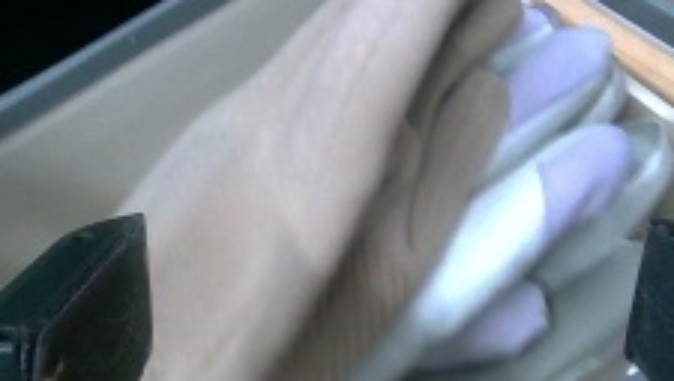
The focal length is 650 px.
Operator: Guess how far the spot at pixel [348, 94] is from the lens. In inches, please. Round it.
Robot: 7 inches
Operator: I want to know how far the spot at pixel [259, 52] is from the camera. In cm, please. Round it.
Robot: 26 centimetres
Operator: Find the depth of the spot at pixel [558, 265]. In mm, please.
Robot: 184 millimetres
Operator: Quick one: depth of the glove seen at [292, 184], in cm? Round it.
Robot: 16 centimetres
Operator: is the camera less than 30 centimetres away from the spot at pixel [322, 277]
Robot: yep
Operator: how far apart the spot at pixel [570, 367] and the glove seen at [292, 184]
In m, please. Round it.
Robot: 0.10 metres
